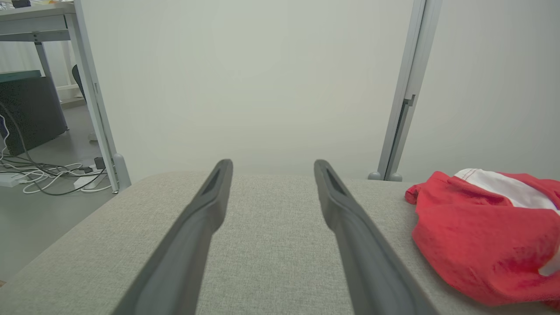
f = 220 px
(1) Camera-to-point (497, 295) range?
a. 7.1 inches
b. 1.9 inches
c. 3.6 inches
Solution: a. 7.1 inches
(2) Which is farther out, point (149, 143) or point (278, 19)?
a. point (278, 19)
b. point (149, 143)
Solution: b. point (149, 143)
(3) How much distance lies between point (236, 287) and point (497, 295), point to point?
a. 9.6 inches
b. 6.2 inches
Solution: a. 9.6 inches
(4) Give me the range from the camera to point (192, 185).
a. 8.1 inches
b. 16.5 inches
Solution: b. 16.5 inches
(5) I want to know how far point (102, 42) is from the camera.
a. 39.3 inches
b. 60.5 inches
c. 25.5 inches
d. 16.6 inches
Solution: c. 25.5 inches
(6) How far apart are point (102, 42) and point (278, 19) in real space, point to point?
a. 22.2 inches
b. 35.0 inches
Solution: a. 22.2 inches
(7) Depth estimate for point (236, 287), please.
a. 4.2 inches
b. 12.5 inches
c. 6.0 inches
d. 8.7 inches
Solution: d. 8.7 inches
